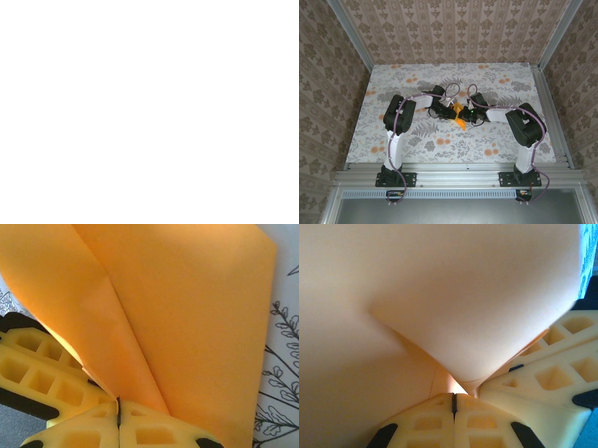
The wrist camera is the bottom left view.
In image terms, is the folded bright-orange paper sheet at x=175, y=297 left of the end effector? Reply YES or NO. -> NO.
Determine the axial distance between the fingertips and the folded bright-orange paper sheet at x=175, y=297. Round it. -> 1 cm.
